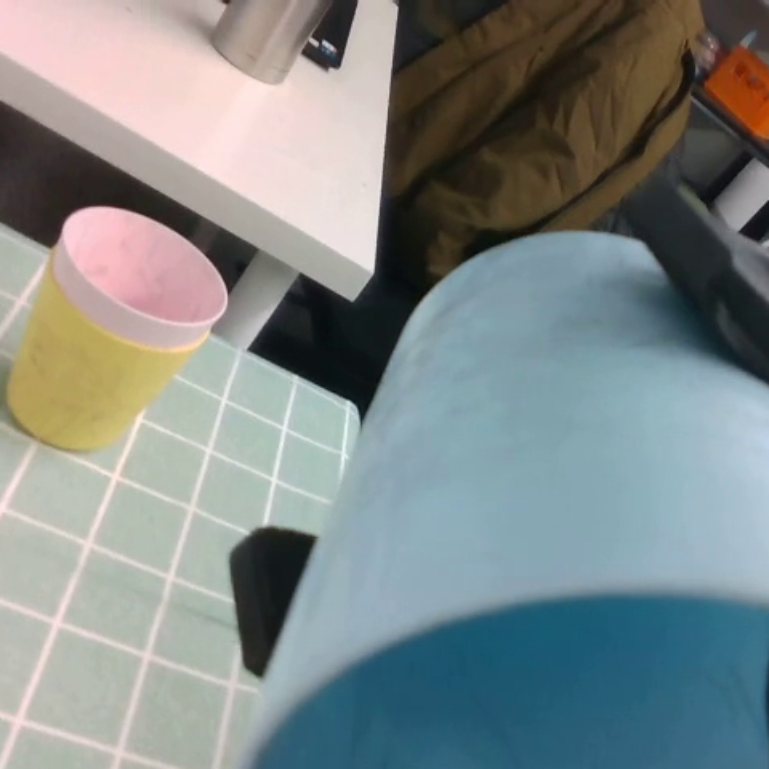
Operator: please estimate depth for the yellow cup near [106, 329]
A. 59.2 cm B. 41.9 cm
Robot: B.
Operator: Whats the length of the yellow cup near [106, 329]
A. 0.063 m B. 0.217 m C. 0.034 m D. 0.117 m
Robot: D.
